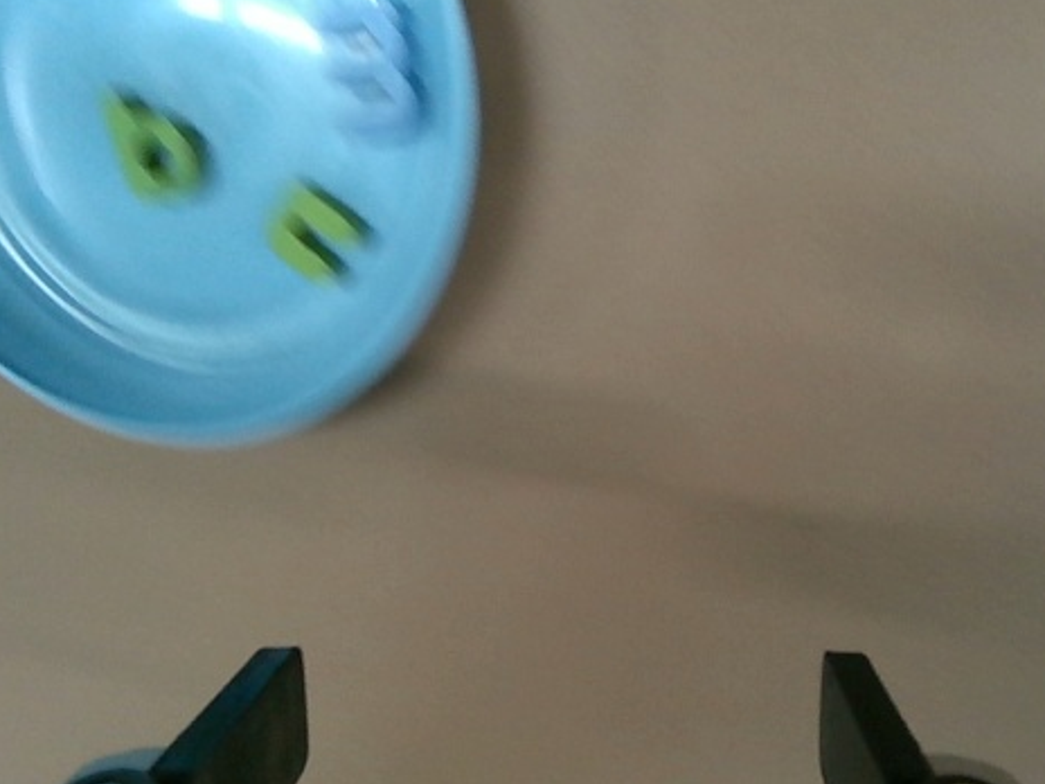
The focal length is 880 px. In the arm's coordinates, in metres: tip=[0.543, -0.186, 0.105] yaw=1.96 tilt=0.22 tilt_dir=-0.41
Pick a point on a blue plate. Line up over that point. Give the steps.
Blue plate: pixel (188, 113)
Spot straight below the gripper: (641, 484)
Gap right in the picture ≈ -0.134 m
Gap up in the picture ≈ 0.114 m
Picture right, in the arm's axes = (cos(yaw), sin(yaw)) = (cos(1.96), sin(1.96)) = (-0.379, 0.925)
Picture up, in the arm's axes = (-sin(yaw), cos(yaw)) = (-0.925, -0.379)
Move = gap right * picture right + gap up * picture up = -0.134 * (-0.379, 0.925) + 0.114 * (-0.925, -0.379) = (-0.055, -0.167) m
Target = tip + move = (0.543, -0.186) + (-0.055, -0.167) = (0.488, -0.353) m
Distance to move = sqrt((-0.055)^2 + (-0.167)^2) = 0.176 m
Already lined up (within 0.02 m)? 0.176 >= 0.02, so no
